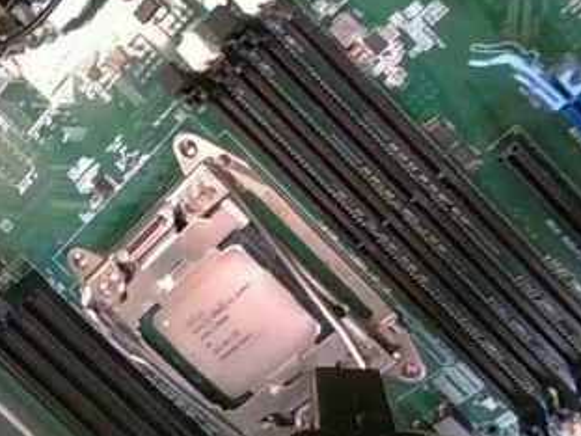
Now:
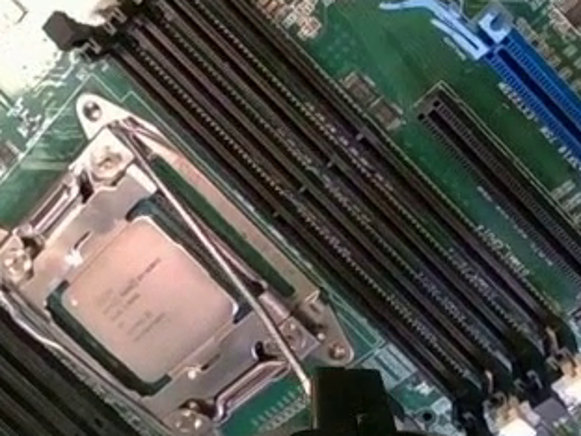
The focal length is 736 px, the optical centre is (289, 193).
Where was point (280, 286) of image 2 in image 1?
[359, 309]
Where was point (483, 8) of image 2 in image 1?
[557, 62]
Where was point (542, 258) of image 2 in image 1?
out of view
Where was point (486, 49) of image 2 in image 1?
[565, 101]
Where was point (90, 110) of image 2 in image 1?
[186, 148]
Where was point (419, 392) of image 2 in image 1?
[485, 407]
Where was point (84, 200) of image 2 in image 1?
[179, 230]
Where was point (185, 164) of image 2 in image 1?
[274, 198]
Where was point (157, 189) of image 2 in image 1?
[249, 221]
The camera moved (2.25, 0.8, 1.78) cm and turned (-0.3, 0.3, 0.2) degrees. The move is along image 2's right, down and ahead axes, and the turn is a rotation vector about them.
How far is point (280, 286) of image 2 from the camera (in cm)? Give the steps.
Match in image 1: (359, 309)
Lens distortion: small
Corrected for the turn = (359, 309) rotated by (0.3, -0.3, -0.2) degrees = (355, 305)
Disparity in x = 355 - 280 = 75 px
Pixels from centre = 355 - 289 = 66 px
Depth = (focal length * move right - pixels from centre * move ahead) / disparity = (736 * 2.25 - 66 * 1.78) / 75 = (1656 - 117.48) / 75 = 1538.52 / 75 = 20.5 cm
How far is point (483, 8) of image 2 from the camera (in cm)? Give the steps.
Match in image 1: (557, 62)
Lens distortion: small
Corrected for the turn = (557, 62) rotated by (0.3, -0.3, -0.2) degrees = (552, 57)
Disparity in x = 552 - 483 = 69 px
Pixels from centre = 552 - 289 = 263 px
Depth = (focal length * move right - pixels from centre * move ahead) / disparity = (736 * 2.25 - 263 * 1.78) / 69 = (1656 - 468.14) / 69 = 1187.86 / 69 = 17.2 cm
